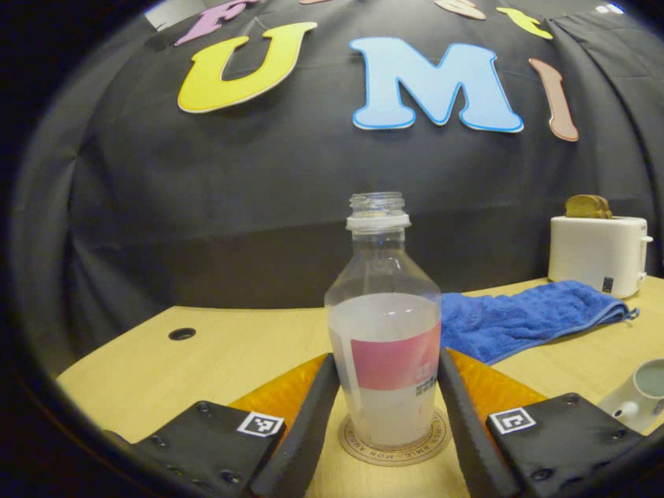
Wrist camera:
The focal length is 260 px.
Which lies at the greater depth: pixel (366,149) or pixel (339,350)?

Pixel (366,149)

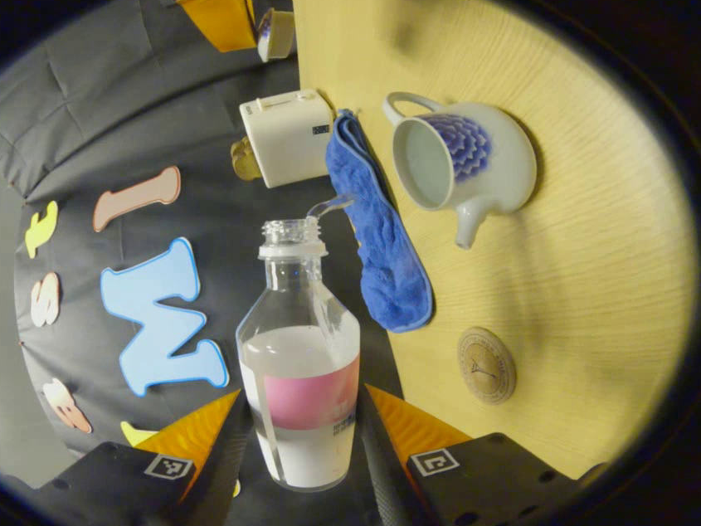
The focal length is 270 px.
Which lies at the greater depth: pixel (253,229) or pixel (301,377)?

Pixel (253,229)

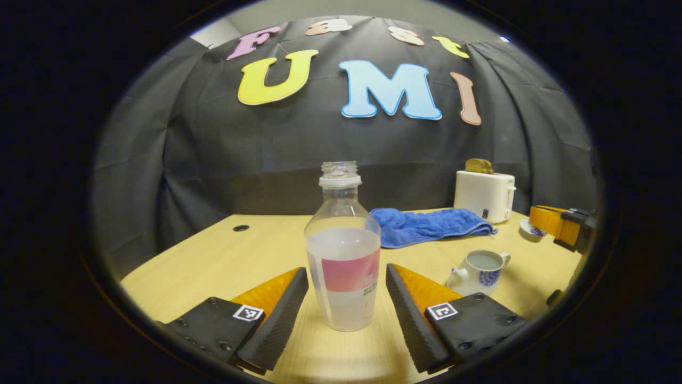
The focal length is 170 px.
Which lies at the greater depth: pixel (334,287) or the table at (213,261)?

The table at (213,261)

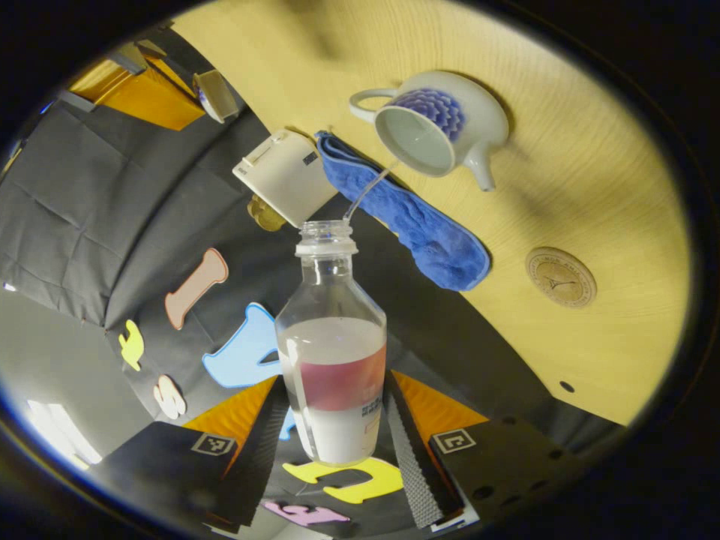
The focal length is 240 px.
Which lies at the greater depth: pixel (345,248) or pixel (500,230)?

Pixel (500,230)

